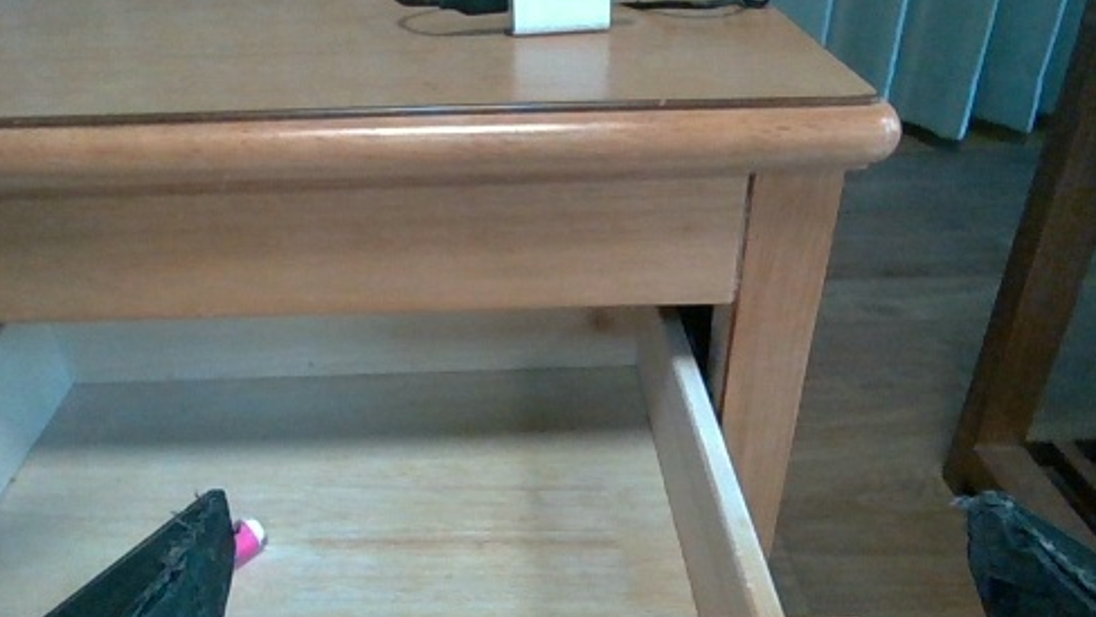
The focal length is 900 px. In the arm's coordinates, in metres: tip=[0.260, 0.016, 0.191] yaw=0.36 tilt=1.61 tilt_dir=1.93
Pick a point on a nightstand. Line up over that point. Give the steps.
Nightstand: pixel (804, 280)
Spot straight below the gripper: below the image
Offset right in the image ≈ 0.113 m
Offset up in the image ≈ 0.267 m
Image right, in the arm's axes = (cos(yaw), sin(yaw)) = (cos(0.36), sin(0.36)) = (0.936, 0.352)
Image up, in the arm's axes = (-sin(yaw), cos(yaw)) = (-0.352, 0.936)
Move = offset right × image right + offset up × image up = 0.113 × (0.936, 0.352) + 0.267 × (-0.352, 0.936) = (0.012, 0.290) m
Target = tip + move = (0.260, 0.016) + (0.012, 0.290) = (0.272, 0.306) m
Length of the move = √(0.012² + 0.290²) = 0.290 m
Already lined up (within 0.02 m)? 0.290 ≥ 0.02, so no
